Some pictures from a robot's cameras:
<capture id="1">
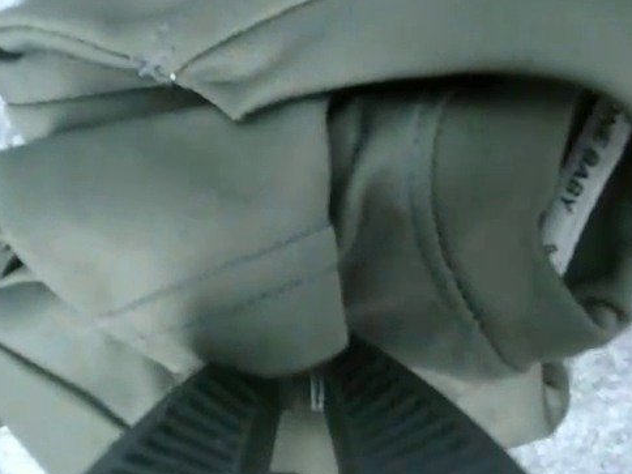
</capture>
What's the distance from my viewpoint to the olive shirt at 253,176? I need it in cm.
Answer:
The camera is 9.0 centimeters from the olive shirt at 253,176.
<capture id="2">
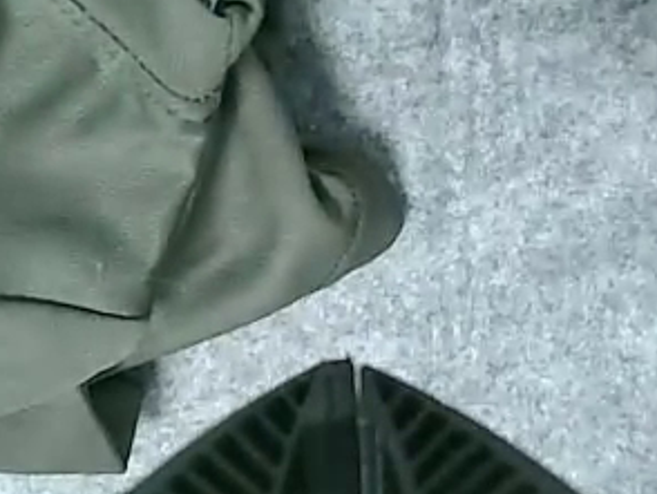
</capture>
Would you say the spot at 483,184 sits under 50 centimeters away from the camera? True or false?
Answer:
true
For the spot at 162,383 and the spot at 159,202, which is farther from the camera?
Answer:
The spot at 162,383 is further away.
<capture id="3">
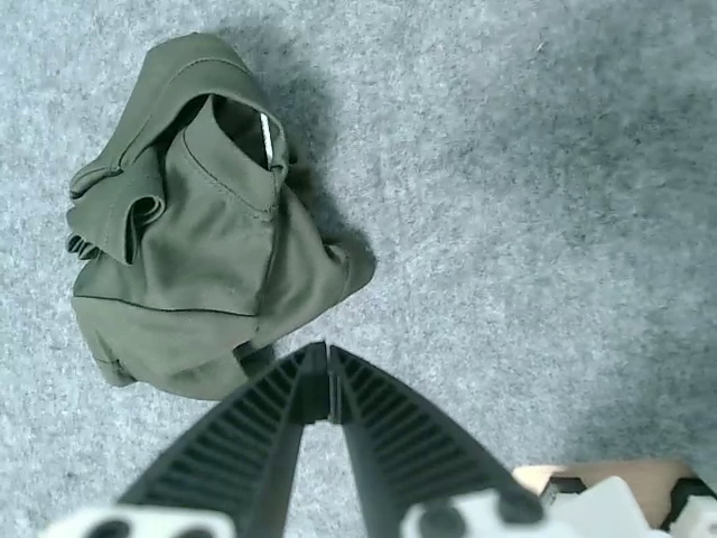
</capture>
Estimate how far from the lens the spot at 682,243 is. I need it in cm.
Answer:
Approximately 22.0 centimeters.
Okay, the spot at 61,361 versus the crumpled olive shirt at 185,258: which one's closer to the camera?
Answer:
The crumpled olive shirt at 185,258, by the look of it.
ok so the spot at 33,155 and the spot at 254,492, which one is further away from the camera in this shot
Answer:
The spot at 33,155 sits farther back.
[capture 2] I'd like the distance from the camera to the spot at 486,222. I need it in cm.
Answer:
Roughly 23.2 centimeters from the viewpoint.
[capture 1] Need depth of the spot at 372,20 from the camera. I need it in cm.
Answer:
About 9.2 centimeters.
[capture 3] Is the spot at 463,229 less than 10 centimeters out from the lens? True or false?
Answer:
false
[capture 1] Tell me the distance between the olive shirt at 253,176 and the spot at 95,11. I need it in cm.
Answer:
4.6 centimeters
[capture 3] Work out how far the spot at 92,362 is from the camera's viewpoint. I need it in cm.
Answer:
Roughly 30.9 centimeters from the viewpoint.
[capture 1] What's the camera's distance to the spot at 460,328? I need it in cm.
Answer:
That's 10.6 centimeters.
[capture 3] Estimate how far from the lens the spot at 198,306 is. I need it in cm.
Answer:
That's 22.8 centimeters.
